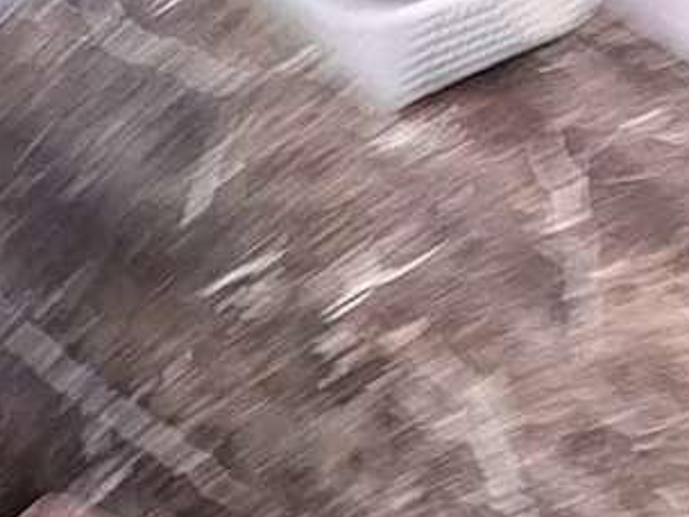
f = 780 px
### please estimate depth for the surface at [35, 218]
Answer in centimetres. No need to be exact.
I'd say 46 cm.

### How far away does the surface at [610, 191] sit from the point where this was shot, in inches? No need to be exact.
Somewhere near 18 in.

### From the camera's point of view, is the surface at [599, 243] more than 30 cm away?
Yes.

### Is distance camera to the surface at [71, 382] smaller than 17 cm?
No.

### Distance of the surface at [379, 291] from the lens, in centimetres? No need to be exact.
Looks like 42 cm.

